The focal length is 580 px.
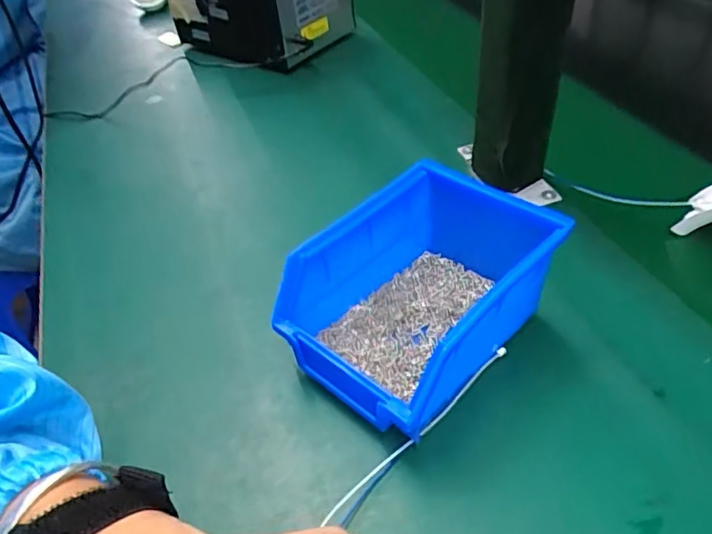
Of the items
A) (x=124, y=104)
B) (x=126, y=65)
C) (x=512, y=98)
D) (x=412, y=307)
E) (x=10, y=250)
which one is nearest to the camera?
(x=412, y=307)

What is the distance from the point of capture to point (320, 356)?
0.320m

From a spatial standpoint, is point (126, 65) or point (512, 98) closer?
point (512, 98)

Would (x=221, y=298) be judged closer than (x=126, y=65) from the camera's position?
Yes

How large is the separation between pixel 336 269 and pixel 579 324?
0.507ft

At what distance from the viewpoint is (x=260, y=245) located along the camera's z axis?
0.452 m

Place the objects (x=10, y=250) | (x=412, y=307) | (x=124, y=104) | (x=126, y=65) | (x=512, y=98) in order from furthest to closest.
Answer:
1. (x=10, y=250)
2. (x=126, y=65)
3. (x=124, y=104)
4. (x=512, y=98)
5. (x=412, y=307)

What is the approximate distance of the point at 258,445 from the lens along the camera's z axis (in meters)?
0.315

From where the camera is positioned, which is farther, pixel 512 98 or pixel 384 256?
pixel 512 98

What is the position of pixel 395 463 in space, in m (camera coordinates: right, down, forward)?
(0.021, 0.103, 0.298)

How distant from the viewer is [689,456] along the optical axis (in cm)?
29.2

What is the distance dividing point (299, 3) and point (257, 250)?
13.20 inches

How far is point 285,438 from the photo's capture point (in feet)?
1.041

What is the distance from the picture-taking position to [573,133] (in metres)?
0.660

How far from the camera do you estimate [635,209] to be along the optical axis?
434 millimetres

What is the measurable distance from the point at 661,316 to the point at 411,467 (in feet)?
0.613

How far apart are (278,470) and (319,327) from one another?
90 mm

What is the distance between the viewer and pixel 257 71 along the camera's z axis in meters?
0.658

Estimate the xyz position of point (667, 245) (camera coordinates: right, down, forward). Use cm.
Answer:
(23.0, -1.5, 43.2)

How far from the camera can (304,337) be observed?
328 mm

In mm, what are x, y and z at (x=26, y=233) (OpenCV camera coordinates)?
(-456, -45, 805)

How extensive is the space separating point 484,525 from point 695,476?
0.355ft

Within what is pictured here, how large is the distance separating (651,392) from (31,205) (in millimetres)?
763
